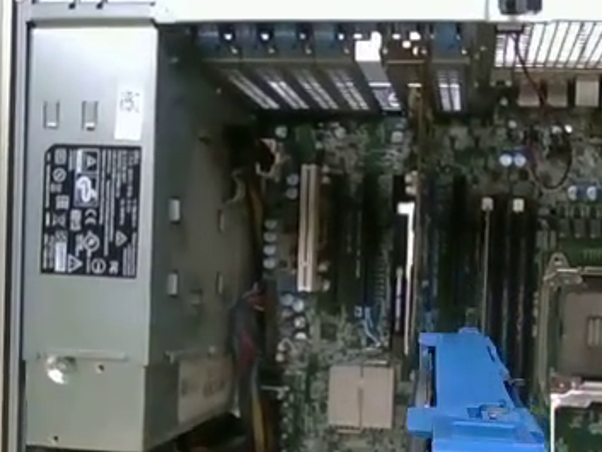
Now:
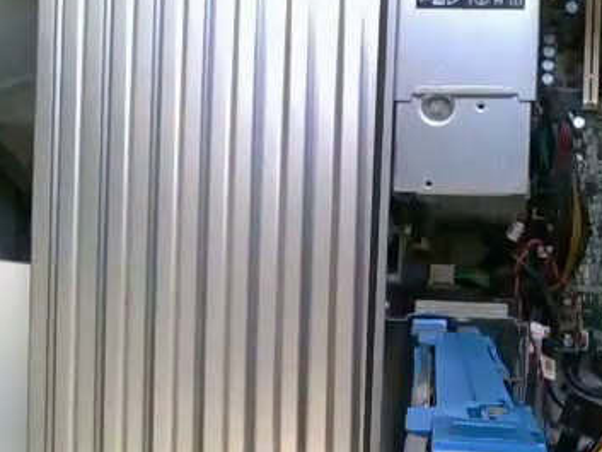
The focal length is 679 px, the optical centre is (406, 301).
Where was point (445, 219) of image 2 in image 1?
hidden
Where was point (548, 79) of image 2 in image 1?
[270, 263]
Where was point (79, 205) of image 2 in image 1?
out of view
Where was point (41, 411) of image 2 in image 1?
out of view
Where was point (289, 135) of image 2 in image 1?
hidden
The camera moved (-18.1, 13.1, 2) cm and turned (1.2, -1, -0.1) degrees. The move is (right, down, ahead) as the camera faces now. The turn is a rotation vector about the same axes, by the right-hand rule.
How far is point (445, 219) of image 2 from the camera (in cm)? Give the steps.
Same point in image 1: hidden, so can't triangulate
Estimated depth: about 38.0 cm
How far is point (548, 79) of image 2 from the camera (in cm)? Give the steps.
Same point in image 1: (270, 263)
Lens distortion: small
Without the rotation = (270, 263) rotated by (-1.2, 1, 0.1) degrees = (282, 277)
Parallax in x = 282 - 548 = -266 px
Pixels from centre = 282 - 406 = -124 px
Depth = (focal length * move right - pixels from centre * move ahead) / parallax = (679 * (-18.1) - (-124) * 2) / (-266) = (-12289.9 - (-248)) / (-266) = -12041.9 / (-266) = 45.3 cm
